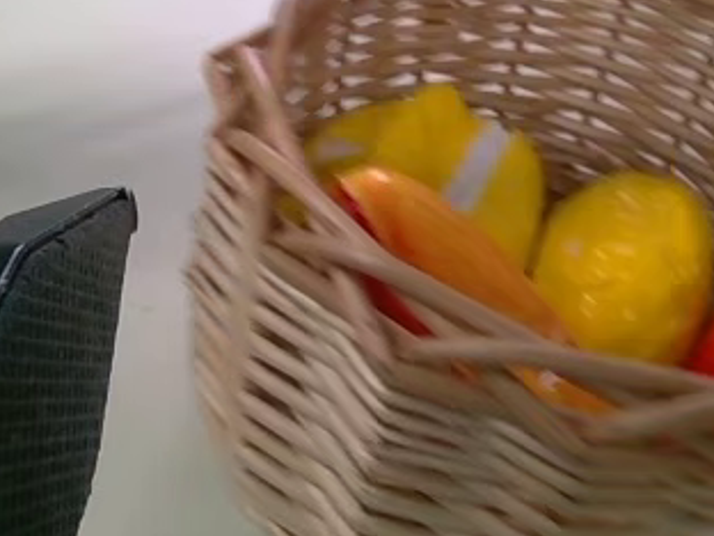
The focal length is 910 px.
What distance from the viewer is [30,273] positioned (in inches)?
2.88

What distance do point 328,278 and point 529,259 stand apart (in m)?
0.105

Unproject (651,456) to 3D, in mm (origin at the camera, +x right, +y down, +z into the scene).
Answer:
(48, 31, 151)

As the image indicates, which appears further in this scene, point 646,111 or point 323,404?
point 646,111

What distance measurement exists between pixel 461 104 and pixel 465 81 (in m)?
0.029

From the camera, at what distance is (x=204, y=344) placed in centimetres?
21.4

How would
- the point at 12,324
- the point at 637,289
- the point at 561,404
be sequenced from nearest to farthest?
the point at 12,324
the point at 561,404
the point at 637,289

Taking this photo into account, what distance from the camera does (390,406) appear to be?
164 mm

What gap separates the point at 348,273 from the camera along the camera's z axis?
0.161 m

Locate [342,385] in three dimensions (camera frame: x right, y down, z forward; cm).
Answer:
(-0.3, 2.2, 17.4)

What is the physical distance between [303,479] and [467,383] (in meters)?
0.062

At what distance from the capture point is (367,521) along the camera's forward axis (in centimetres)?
18.6

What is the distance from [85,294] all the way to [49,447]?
1.6 cm

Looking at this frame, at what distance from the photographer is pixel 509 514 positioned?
169 mm

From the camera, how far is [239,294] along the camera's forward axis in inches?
7.52

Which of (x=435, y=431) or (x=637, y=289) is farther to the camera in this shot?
(x=637, y=289)

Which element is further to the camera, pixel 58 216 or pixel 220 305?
pixel 220 305

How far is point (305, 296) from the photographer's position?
0.172 metres

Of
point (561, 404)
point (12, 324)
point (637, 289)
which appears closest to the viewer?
point (12, 324)

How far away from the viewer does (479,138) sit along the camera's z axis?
26.2 cm

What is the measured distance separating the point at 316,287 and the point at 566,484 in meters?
0.055

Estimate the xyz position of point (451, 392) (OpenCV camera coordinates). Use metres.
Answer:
(0.016, 0.021, 0.155)

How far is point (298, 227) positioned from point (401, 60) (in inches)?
4.86
